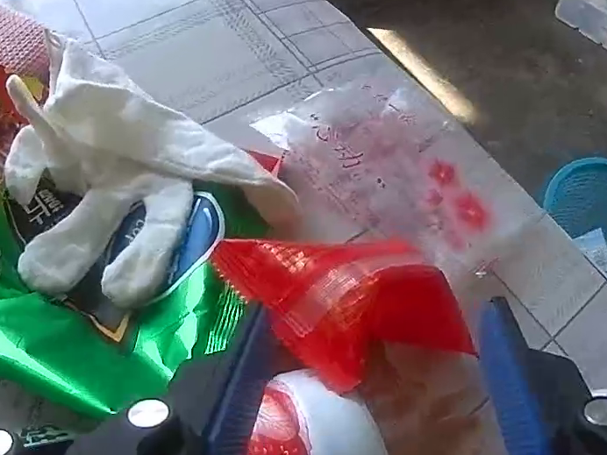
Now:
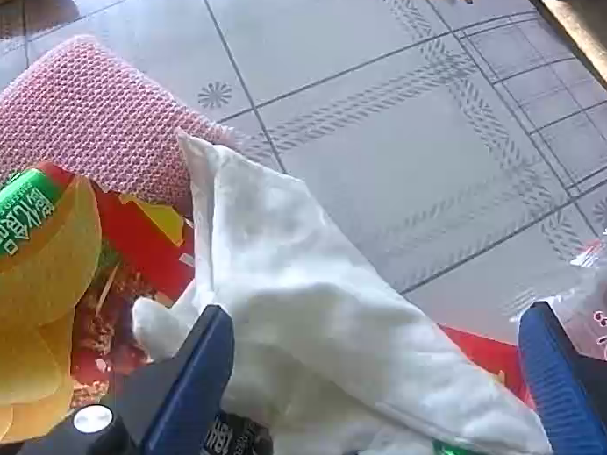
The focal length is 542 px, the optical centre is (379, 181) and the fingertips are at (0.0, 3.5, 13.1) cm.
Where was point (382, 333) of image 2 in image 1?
[159, 120]
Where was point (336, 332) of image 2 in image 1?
[125, 113]
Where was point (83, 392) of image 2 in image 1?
out of view
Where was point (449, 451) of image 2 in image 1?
[203, 188]
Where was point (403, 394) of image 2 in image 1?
[169, 150]
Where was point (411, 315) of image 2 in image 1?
[181, 117]
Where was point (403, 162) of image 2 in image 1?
[192, 59]
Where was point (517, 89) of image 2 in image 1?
[276, 17]
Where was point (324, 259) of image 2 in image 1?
[127, 91]
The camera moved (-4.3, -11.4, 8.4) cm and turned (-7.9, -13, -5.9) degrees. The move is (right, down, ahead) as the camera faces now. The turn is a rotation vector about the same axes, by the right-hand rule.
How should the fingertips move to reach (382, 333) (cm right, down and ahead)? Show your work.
Same point in image 1: (159, 120)
Lens distortion: large, but it has little effect on this depth
Without the rotation = (159, 120) rotated by (7.9, 13, 5.9) degrees = (299, 33)
Shift in y = 33 - 333 = -300 px
Pixels from centre = 33 - 181 = -148 px
Depth = (focal length * move down - pixels from centre * move ahead) / shift = (542 * (-11.4) - (-148) * 8.4) / (-300) = (-6178.8 - (-1243.2)) / (-300) = -4935.6 / (-300) = 16.5 cm
Right of the camera ~ 0.1 cm
Down from the camera ~ 4.8 cm
From the fingertips = (right, down, depth) - fingertips = (0.1, 4.8, 16.5) - (0.0, 3.5, 13.1) = (0.1, 1.3, 3.4) cm
Between the fingers? no
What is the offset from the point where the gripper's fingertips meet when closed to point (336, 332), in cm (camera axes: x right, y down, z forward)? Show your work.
Same point in image 1: (125, 113)
Lens distortion: large, but it has little effect on this depth
Without the rotation = (125, 113) rotated by (7.9, 13, 5.9) degrees = (269, 24)
Shift in y = 24 - 332 = -308 px
Pixels from centre = 24 - 181 = -157 px
Depth = (focal length * move down - pixels from centre * move ahead) / shift = (542 * (-11.4) - (-157) * 8.4) / (-308) = (-6178.8 - (-1318.8)) / (-308) = -4860 / (-308) = 15.8 cm
Right of the camera ~ -1.3 cm
Down from the camera ~ 4.6 cm
From the fingertips = (right, down, depth) - fingertips = (-1.3, 4.6, 15.8) - (0.0, 3.5, 13.1) = (-1.3, 1.1, 2.7) cm
Between the fingers? no
